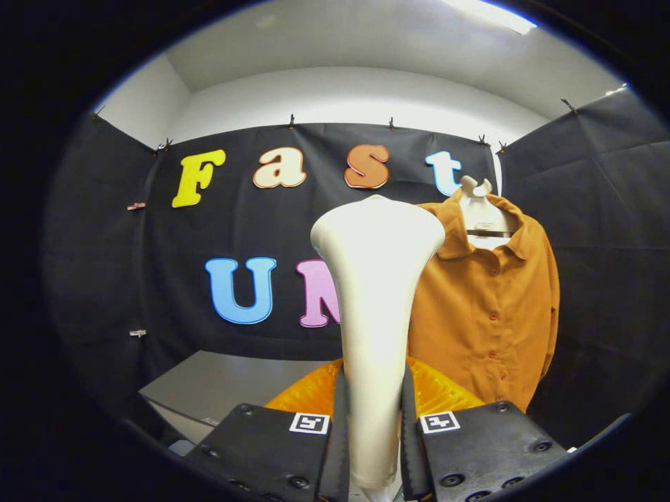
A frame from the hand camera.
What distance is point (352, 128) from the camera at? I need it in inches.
37
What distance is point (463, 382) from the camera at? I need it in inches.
13
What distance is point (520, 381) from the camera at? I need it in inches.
12
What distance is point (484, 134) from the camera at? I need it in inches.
39
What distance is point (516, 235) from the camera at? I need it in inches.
14
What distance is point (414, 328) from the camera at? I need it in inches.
14
